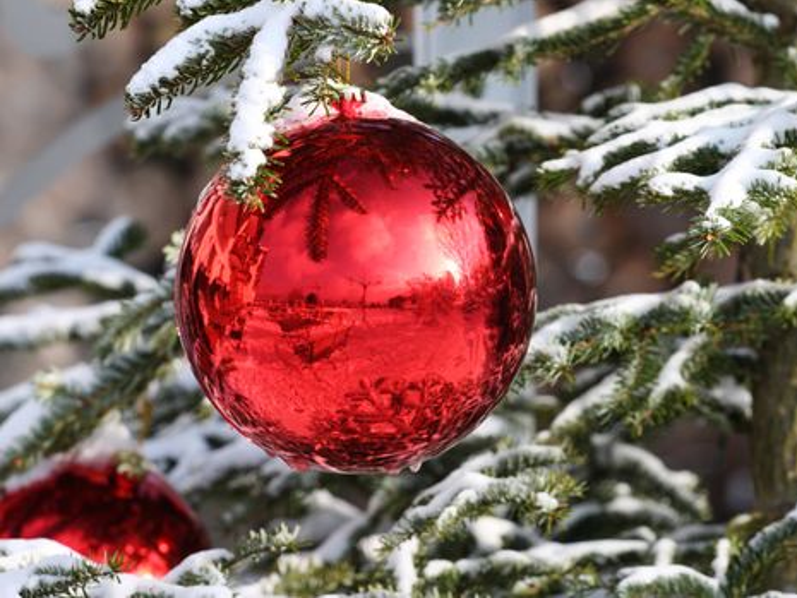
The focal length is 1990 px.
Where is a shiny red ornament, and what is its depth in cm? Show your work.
Pixel: (357, 295)
Opposite edges: (230, 422), (487, 172)
Apparent span = √((487 − 230)² + (422 − 172)²) = 359 px
Actual span ≈ 14.0 cm
Distance from the camera = focal length × actual span / apparent span = 1990 × 14.0 / 359 = 77.6 cm
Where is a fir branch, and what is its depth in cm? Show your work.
Pixel: (489, 492)
Opposite edges: (383, 538), (566, 461)
Apparent span = √((566 − 383)² + (538 − 461)²) = 199 px
Actual span ≈ 9.1 cm
Distance from the camera = focal length × actual span / apparent span = 1990 × 9.1 / 199 = 91.0 cm
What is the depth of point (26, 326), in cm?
112.8
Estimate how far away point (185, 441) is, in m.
1.18
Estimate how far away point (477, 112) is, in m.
1.03
